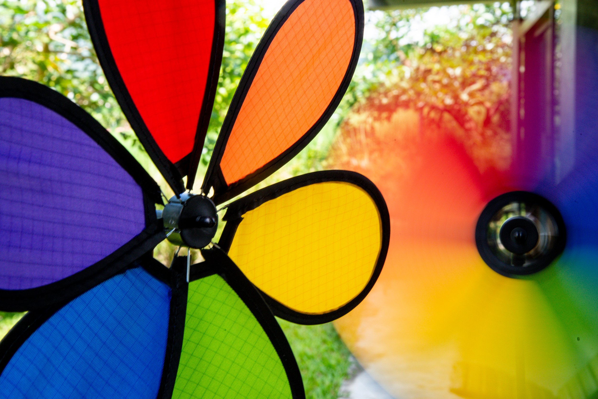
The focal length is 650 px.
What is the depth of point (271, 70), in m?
0.280
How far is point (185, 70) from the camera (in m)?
0.266
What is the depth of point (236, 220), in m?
0.286
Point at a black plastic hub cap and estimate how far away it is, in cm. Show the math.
Position in the image: (519, 233)
Endpoints: (476, 243), (564, 224)
Apparent span = √((564 - 476)² + (243 - 224)²) = 90 px
Physical span ≈ 5.0 cm
Distance from the camera = focal length · physical span / apparent span = 650 · 5.0 / 90 = 36.1 cm
